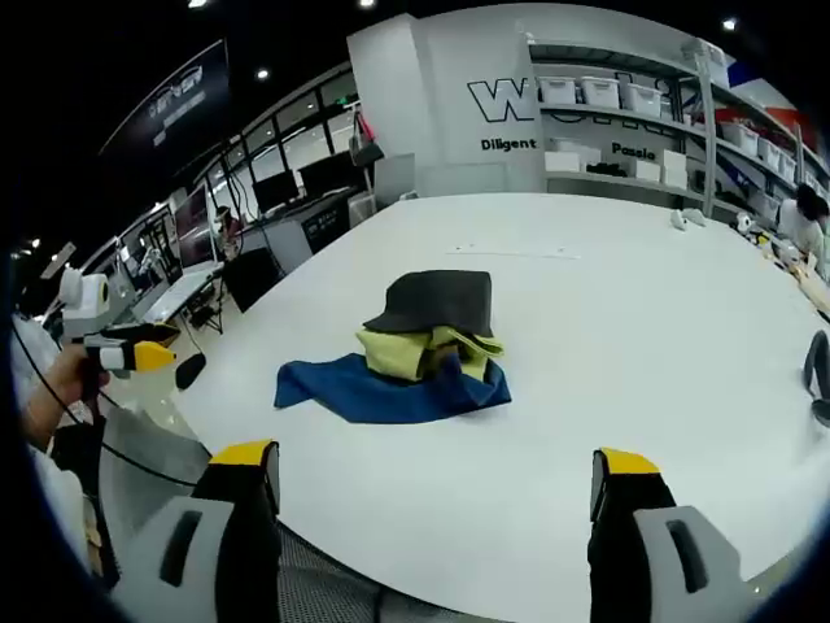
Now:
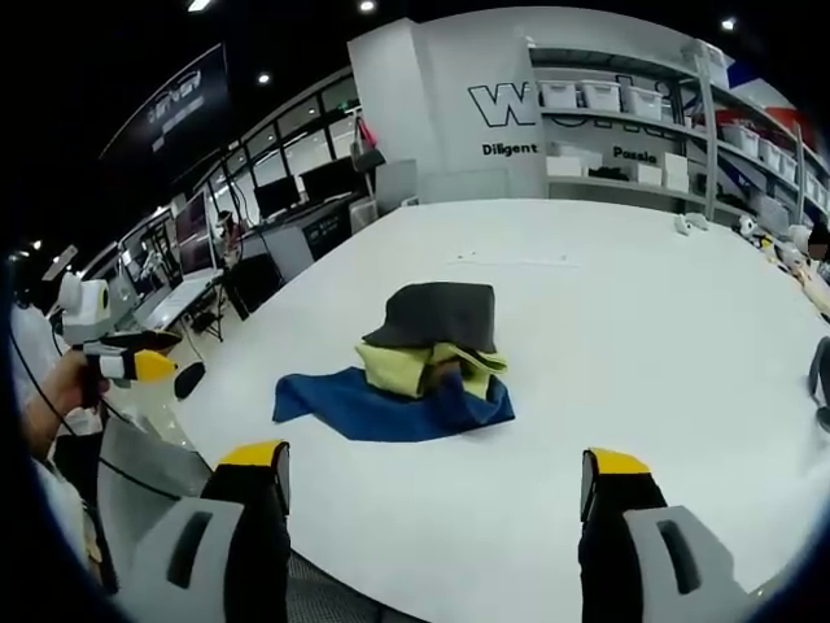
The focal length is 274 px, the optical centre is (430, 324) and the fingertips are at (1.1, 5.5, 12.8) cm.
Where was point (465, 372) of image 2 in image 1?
[463, 356]
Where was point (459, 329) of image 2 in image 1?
[457, 313]
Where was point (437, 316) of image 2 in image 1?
[436, 301]
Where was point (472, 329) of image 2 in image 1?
[470, 313]
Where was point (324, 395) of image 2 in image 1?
[325, 380]
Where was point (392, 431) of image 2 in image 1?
[392, 414]
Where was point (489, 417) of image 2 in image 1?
[487, 399]
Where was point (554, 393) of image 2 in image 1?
[550, 378]
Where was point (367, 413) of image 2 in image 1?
[367, 397]
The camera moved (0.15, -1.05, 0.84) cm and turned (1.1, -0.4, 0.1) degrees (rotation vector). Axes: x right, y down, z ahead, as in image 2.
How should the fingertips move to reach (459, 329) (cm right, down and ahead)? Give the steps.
Match in image 1: (457, 313)
Lens distortion: small
With the camera's turn undone = (457, 313) rotated by (-1.1, 0.4, -0.1) degrees = (459, 318)
Disparity in y = 318 - 329 = -11 px
Pixels from centre = 318 - 324 = -6 px
Depth = (focal length * move down - pixels from centre * move ahead) / disparity = (274 * (-1.05) - (-6) * 0.84) / (-11) = (-287.7 - (-5.04)) / (-11) = -282.66 / (-11) = 25.7 cm
Right of the camera = (x - centre x) * depth / focal length = (459 - 430) * 25.7 / 274 = 2.7 cm
Down from the camera = (y - centre y) * depth / focal length = (329 - 324) * 25.7 / 274 = 0.5 cm
From the fingertips = (right, down, depth) - fingertips = (2.7, 0.5, 25.7) - (1.1, 5.5, 12.8) = (1.6, -5.0, 12.9) cm
Between the fingers? no
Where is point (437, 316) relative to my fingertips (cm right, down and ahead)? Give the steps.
Match in image 1: (436, 301)
Lens distortion: small
With the camera's turn undone = (436, 301) rotated by (-1.1, 0.4, -0.1) degrees = (438, 306)
Disparity in y = 306 - 316 = -10 px
Pixels from centre = 306 - 324 = -18 px
Depth = (focal length * move down - pixels from centre * move ahead) / disparity = (274 * (-1.05) - (-18) * 0.84) / (-10) = (-287.7 - (-15.12)) / (-10) = -272.58 / (-10) = 27.3 cm
Right of the camera = (x - centre x) * depth / focal length = (437 - 430) * 27.3 / 274 = 0.7 cm
Down from the camera = (y - centre y) * depth / focal length = (316 - 324) * 27.3 / 274 = -0.8 cm
From the fingertips = (right, down, depth) - fingertips = (0.7, -0.8, 27.3) - (1.1, 5.5, 12.8) = (-0.4, -6.3, 14.5) cm
Between the fingers? no
